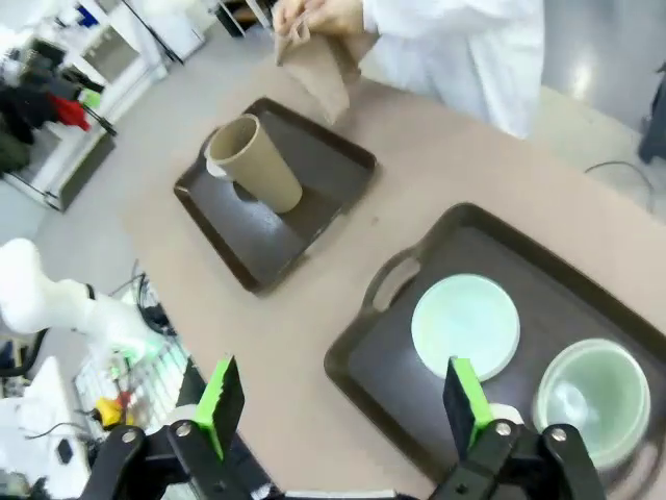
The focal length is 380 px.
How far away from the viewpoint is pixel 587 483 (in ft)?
0.220

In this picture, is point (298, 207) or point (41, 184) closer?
point (298, 207)

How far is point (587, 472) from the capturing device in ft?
0.226

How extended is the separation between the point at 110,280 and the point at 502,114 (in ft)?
8.066

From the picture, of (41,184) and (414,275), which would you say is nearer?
(414,275)

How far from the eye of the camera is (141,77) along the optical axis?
10.801 feet

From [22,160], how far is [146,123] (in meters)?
1.404

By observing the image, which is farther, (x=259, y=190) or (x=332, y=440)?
(x=259, y=190)

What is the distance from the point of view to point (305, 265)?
22.07 inches

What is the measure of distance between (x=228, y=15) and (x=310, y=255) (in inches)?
124.61

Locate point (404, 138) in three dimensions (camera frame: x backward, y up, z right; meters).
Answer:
(-0.586, 0.196, 0.108)

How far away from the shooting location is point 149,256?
73.3 centimetres

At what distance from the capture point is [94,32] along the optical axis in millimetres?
2636

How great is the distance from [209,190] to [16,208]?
151.75 inches

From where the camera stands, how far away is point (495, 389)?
0.382m

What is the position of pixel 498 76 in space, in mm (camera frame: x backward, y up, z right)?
(-560, 316, 279)

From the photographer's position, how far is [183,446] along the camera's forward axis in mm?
87
